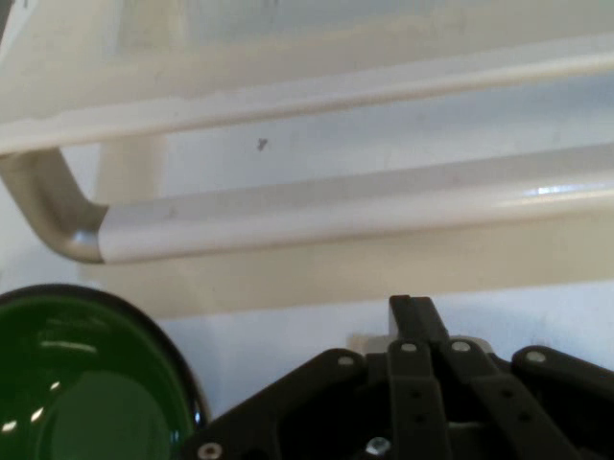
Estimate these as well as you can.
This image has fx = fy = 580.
**Question:** Which is the closer of the two, point 380,82 or point 498,344?
(A) point 380,82
(B) point 498,344
**Answer:** (A) point 380,82

**Question:** What depth does the camera see point 343,125 at?
(A) 0.15 m
(B) 0.32 m
**Answer:** (B) 0.32 m

**Question:** Give me the range from the camera to point 10,65.
(A) 0.10 m
(B) 0.20 m
**Answer:** (B) 0.20 m

**Question:** Point 23,293 is it farther from camera than point 96,241?
(A) Yes
(B) No
**Answer:** (A) Yes

**Question:** Looking at this photo, what's the depth of point 227,445?
(A) 0.05 m
(B) 0.21 m
(C) 0.03 m
(D) 0.10 m
**Answer:** (D) 0.10 m

